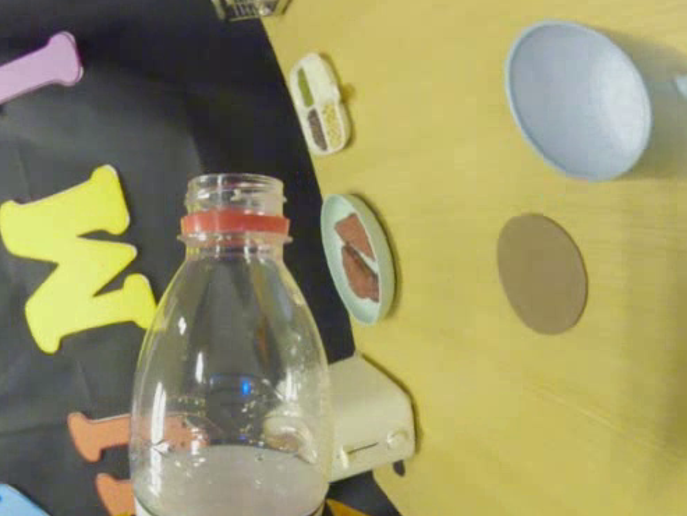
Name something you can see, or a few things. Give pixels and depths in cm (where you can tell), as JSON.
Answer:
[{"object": "clear plastic bottle", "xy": [230, 373]}, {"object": "yellow wooden table", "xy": [655, 470]}, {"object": "light blue cup", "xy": [579, 101]}, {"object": "round brown coaster", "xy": [541, 272], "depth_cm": 34.7}, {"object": "white box", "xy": [369, 417], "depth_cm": 57.9}, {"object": "small divided dish", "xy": [319, 103], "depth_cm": 63.5}]

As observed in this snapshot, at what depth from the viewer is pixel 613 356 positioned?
281 millimetres

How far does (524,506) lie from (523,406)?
135 mm

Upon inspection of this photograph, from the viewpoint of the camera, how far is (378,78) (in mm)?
509

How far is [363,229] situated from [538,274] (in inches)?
11.99

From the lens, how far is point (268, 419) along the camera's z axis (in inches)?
3.94

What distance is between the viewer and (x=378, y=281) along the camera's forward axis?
598 mm

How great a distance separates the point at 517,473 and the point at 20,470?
3.365ft

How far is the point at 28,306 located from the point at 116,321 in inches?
7.85

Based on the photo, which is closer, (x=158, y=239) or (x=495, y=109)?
(x=495, y=109)

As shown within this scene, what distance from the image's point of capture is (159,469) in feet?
0.305

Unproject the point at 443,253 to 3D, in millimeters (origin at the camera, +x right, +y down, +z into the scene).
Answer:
(108, -9, 486)

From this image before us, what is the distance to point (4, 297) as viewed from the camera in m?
0.743

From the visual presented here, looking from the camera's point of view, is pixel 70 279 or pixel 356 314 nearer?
pixel 356 314

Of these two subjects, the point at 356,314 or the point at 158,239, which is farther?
the point at 158,239

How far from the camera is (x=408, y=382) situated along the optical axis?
2.033 feet

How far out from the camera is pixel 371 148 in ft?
1.902

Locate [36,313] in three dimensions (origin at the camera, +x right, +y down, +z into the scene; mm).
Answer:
(-604, 108, 756)
